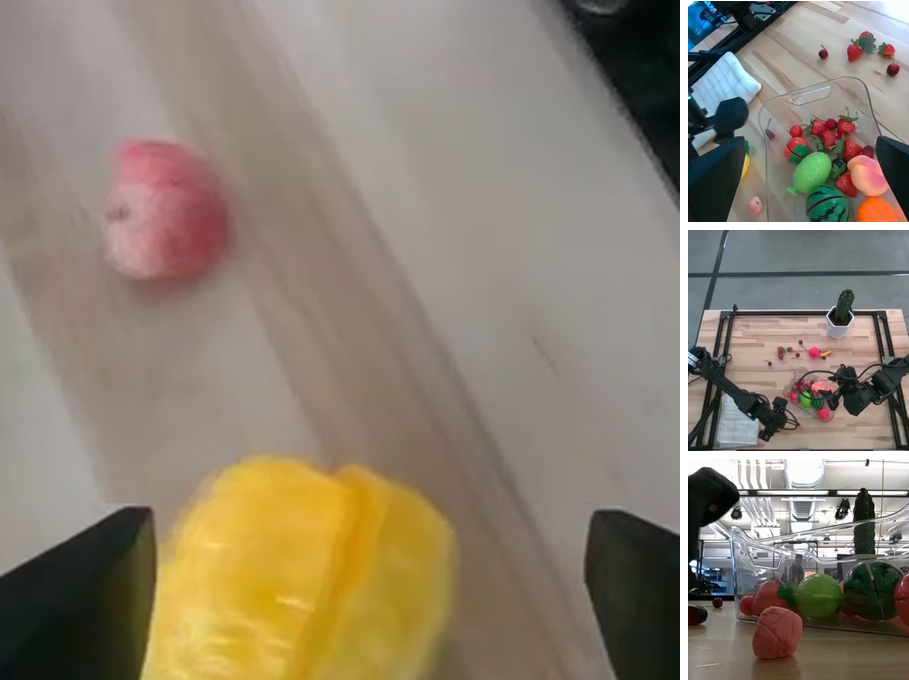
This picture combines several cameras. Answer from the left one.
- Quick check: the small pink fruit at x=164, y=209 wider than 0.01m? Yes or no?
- yes
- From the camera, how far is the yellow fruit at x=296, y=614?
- 0.120m
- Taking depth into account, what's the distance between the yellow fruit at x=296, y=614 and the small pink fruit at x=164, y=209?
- 0.082m
